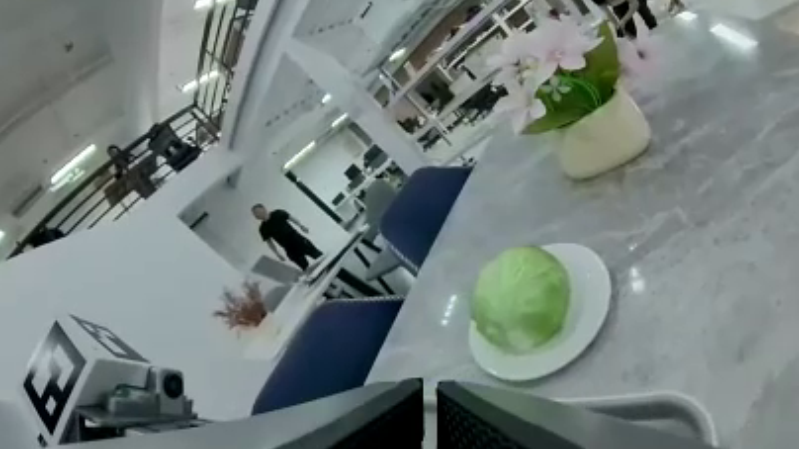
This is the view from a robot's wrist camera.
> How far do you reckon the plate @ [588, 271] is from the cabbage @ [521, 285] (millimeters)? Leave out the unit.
80
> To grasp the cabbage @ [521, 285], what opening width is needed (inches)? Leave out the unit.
3.3
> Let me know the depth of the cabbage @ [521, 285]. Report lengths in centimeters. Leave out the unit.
23.7
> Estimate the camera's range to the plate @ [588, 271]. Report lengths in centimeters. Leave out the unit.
26.2
